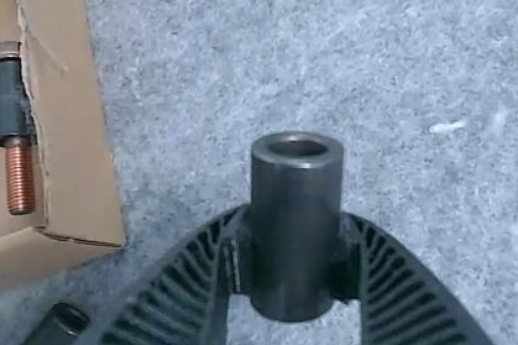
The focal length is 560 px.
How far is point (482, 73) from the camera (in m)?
0.213
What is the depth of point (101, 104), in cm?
24.3
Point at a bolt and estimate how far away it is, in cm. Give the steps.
Pixel: (10, 111)
Opposite edges: (4, 42), (18, 214)
Apparent size = sqrt((18 - 4)^2 + (214 - 42)^2) = 173 px
True size ≈ 7.4 cm
Depth = focal length * true size / apparent size = 560 * 7.4 / 173 = 24.0 cm
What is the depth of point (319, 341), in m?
0.197
